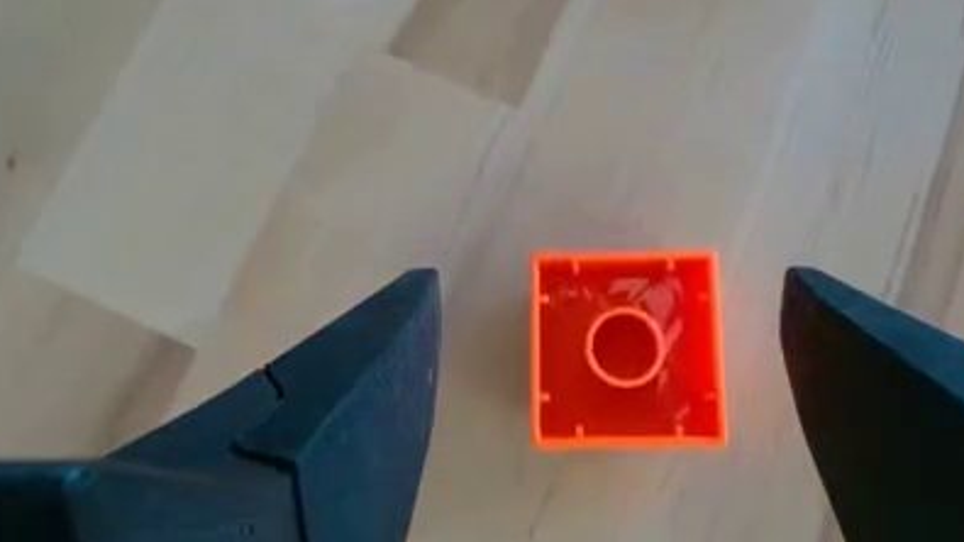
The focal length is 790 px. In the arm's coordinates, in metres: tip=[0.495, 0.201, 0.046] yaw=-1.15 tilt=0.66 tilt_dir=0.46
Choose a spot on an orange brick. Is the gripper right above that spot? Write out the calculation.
Orange brick: pixel (630, 345)
Where the gripper would land: (614, 318)
Gap right in the picture ≈ 0.003 m
Gap up in the picture ≈ -0.005 m
Picture right, in the arm's axes = (cos(yaw), sin(yaw)) = (cos(-1.15), sin(-1.15)) = (0.408, -0.913)
Picture up, in the arm's axes = (-sin(yaw), cos(yaw)) = (0.913, 0.408)
Move = gap right · picture right + gap up · picture up = 0.003 · (0.408, -0.913) + (-0.005) · (0.913, 0.408) = (-0.003, -0.005) m
Target = tip + move = (0.495, 0.201) + (-0.003, -0.005) = (0.492, 0.196) m
Distance to move = √((-0.003)² + (-0.005)²) = 0.006 m
Lined up (within 0.02 m)? 0.006 < 0.02, so yes
